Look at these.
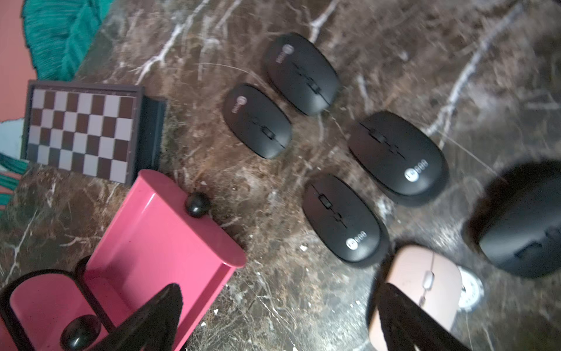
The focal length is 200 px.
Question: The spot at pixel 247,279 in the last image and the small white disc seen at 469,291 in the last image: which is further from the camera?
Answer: the spot at pixel 247,279 in the last image

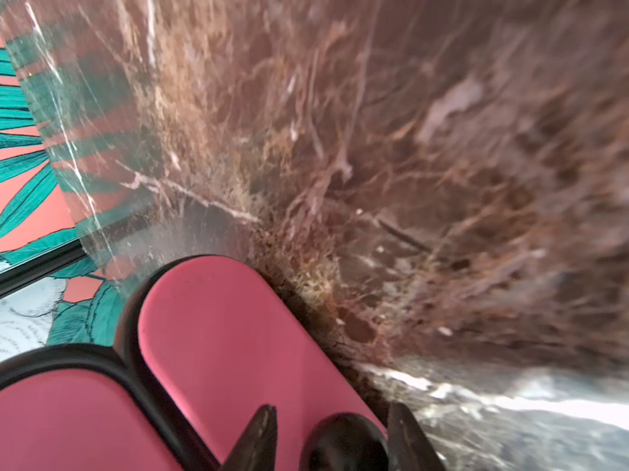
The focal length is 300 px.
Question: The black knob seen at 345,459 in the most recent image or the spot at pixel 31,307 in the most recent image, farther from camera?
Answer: the spot at pixel 31,307 in the most recent image

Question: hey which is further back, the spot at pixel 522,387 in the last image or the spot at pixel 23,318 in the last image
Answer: the spot at pixel 23,318 in the last image

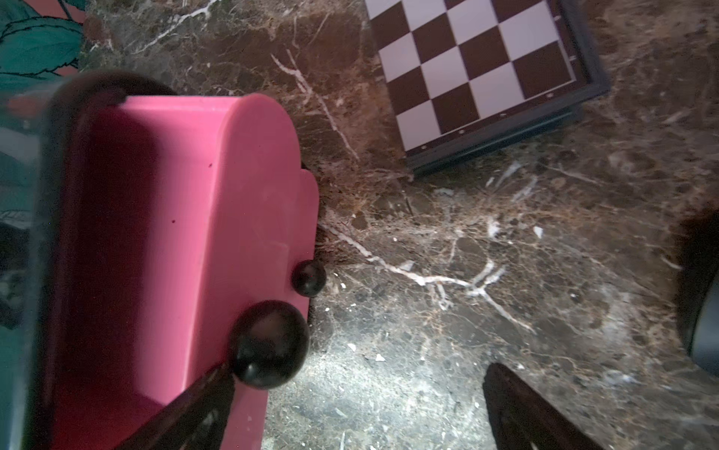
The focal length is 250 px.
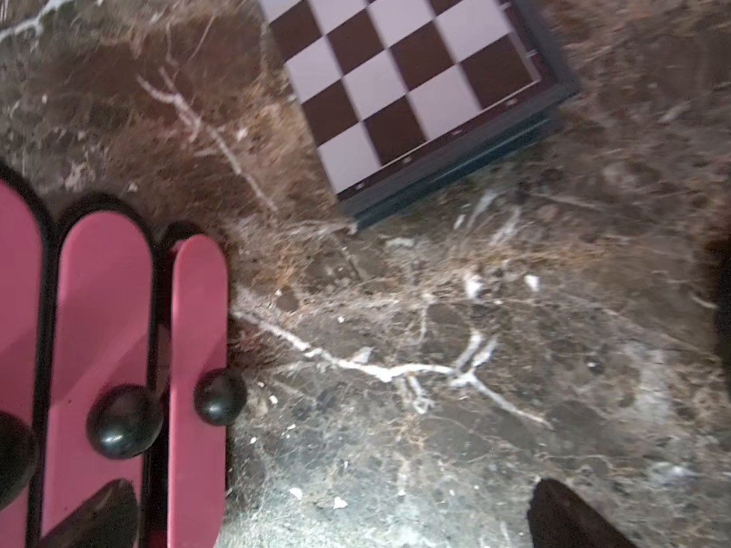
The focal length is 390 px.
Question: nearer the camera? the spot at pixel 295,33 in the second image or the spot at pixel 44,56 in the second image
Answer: the spot at pixel 295,33 in the second image

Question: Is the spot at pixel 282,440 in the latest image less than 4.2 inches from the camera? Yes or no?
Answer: no

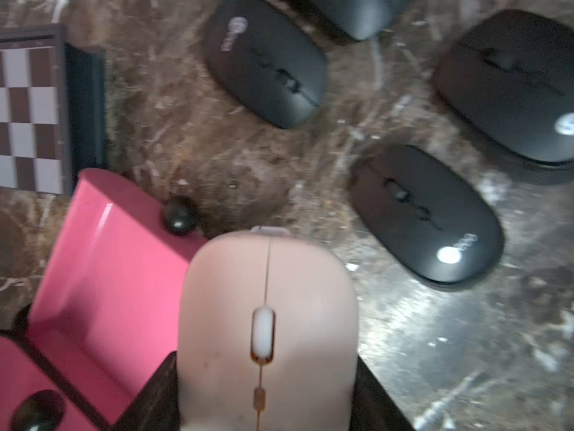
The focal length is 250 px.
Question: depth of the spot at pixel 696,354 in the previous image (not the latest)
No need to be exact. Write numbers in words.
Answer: eight inches

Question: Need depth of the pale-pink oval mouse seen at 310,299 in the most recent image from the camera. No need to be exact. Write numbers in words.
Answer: three inches

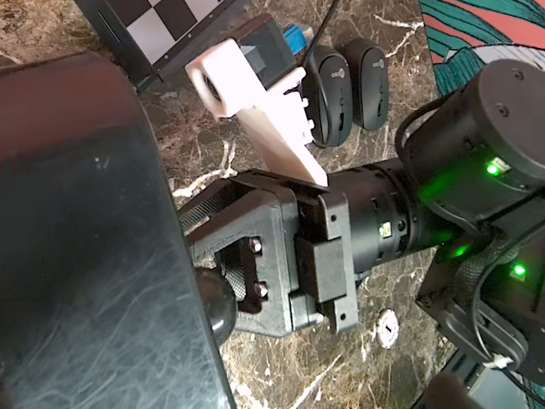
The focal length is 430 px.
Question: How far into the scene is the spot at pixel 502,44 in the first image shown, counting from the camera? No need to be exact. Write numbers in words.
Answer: seven inches

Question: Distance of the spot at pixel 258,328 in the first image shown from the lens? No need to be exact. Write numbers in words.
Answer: ten inches

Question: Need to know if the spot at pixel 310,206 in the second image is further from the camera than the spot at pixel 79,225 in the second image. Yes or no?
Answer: no

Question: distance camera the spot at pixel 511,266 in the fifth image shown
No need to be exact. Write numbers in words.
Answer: seven inches

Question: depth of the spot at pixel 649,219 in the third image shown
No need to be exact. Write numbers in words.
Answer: seven inches

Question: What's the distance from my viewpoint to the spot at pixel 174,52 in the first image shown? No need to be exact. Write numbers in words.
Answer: twelve inches

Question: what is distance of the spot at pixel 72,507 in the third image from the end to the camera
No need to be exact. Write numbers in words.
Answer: six inches

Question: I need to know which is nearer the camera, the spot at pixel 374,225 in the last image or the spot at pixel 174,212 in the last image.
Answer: the spot at pixel 174,212 in the last image

